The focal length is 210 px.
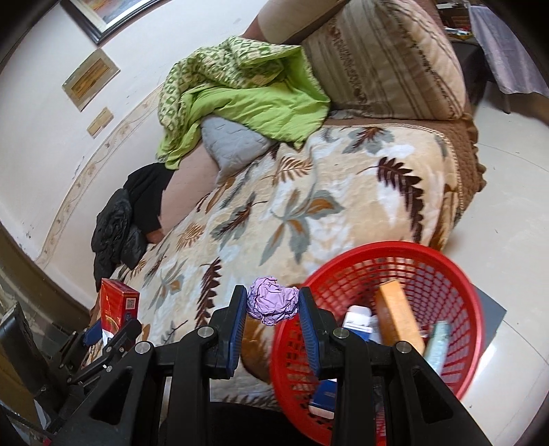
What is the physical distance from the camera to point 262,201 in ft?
1.56

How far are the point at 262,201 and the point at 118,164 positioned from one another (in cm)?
97.7

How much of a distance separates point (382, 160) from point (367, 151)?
0.05m

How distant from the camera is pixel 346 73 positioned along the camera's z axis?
455 millimetres

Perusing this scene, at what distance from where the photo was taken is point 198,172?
834 millimetres

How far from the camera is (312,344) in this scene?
2.88 inches

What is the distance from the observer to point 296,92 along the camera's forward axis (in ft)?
2.17

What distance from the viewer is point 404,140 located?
317 millimetres

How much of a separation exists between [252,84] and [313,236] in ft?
2.23

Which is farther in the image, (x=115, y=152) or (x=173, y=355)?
(x=115, y=152)

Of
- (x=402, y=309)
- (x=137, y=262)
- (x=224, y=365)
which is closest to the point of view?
(x=224, y=365)

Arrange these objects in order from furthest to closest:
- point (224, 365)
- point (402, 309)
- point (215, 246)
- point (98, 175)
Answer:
point (98, 175) > point (215, 246) > point (402, 309) > point (224, 365)

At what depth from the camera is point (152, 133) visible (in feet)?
3.07

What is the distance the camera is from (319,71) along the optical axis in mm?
543

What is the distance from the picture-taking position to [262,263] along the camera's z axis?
318 millimetres

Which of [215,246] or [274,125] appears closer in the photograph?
[215,246]

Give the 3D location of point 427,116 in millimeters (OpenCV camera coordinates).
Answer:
(312, -224, 308)

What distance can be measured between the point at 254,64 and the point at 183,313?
791 millimetres

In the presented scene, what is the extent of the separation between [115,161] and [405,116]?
4.214 feet

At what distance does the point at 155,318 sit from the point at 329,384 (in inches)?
15.75

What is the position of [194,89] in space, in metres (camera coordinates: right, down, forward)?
(-0.350, -0.607, 0.762)

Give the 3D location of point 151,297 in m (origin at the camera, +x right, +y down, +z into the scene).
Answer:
(-0.334, 0.199, 0.479)
